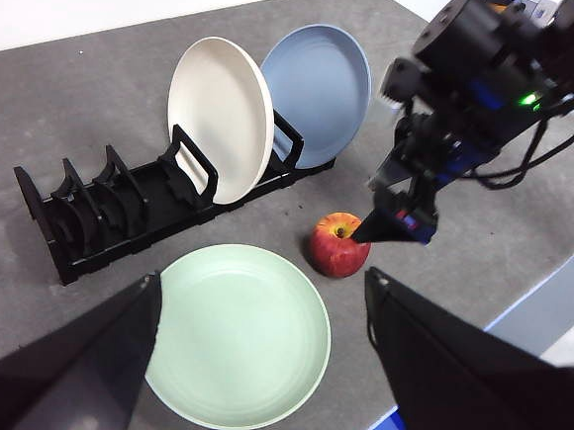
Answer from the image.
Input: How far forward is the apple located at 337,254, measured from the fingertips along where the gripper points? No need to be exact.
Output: about 35 centimeters
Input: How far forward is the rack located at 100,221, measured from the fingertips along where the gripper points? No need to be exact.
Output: about 32 centimeters
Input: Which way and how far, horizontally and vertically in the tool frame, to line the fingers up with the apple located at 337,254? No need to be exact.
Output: 8 centimeters right, then 18 centimeters down
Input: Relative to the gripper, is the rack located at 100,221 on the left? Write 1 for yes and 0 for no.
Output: 1
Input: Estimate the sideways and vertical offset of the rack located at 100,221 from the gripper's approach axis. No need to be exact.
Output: 17 centimeters left, then 12 centimeters down
